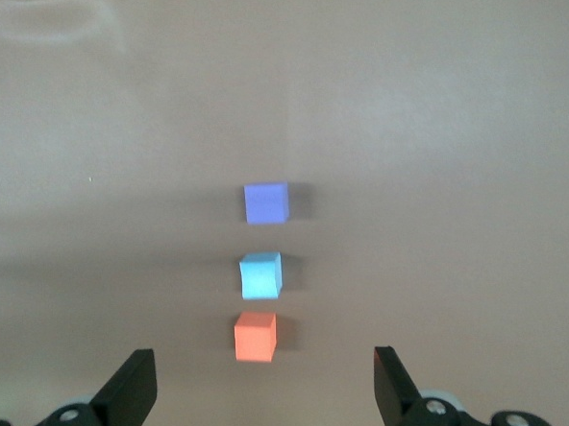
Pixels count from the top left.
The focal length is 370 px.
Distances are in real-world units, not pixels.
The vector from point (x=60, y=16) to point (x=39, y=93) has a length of 14cm.
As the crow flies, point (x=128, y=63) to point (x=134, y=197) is 23cm.
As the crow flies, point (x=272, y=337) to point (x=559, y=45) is 64cm.
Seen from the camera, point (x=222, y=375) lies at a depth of 72cm.
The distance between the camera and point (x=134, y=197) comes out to 68cm.
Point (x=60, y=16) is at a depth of 65cm.
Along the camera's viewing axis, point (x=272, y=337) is 65cm out.
